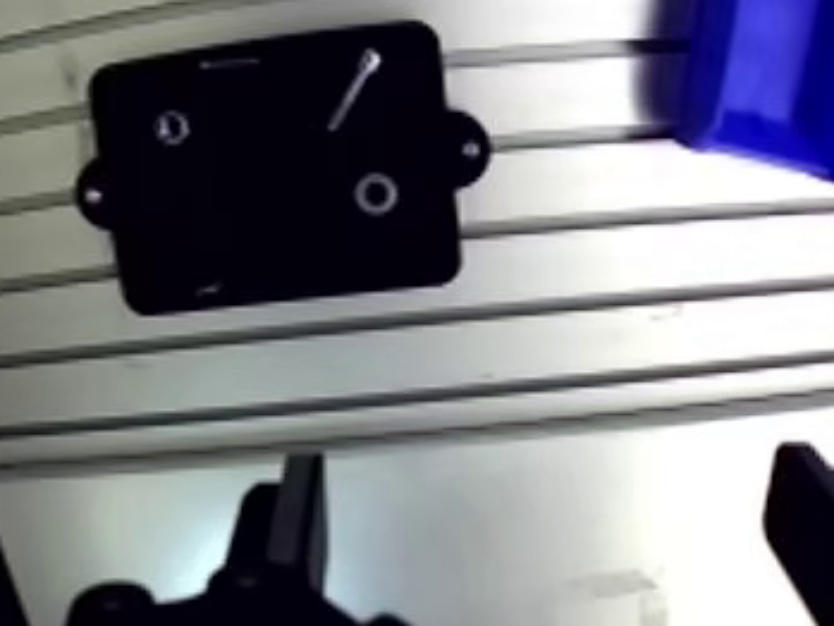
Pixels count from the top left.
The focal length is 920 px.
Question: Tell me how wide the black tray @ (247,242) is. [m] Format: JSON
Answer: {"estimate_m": 0.150}

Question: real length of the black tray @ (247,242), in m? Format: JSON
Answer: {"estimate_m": 0.242}

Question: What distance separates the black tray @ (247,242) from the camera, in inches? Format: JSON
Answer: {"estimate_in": 20.6}

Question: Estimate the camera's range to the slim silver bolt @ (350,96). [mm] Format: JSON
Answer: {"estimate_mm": 490}

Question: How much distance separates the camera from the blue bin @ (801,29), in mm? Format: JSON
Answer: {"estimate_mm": 476}

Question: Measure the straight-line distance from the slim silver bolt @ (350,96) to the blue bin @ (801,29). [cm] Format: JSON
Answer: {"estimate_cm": 27.0}

